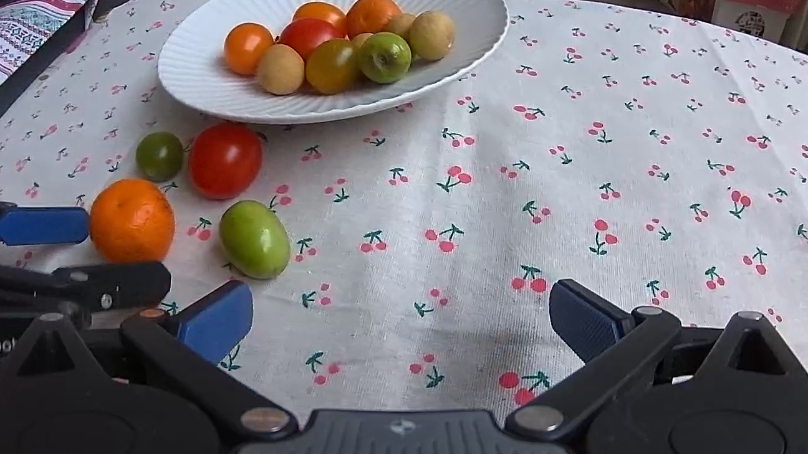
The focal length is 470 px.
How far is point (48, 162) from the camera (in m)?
0.251
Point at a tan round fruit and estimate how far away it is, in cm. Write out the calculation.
Position in the image: (281, 66)
Opposite edges: (273, 94), (289, 47)
Size in the image = sqrt((289 - 273)^2 + (94 - 47)^2) = 50 px
Actual size ≈ 2.6 cm
Depth = focal length * actual size / size in the image = 470 * 2.6 / 50 = 24.4 cm
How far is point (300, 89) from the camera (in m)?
0.250
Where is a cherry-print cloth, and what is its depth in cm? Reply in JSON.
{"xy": [701, 170], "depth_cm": 21.0}
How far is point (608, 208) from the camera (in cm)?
19.8
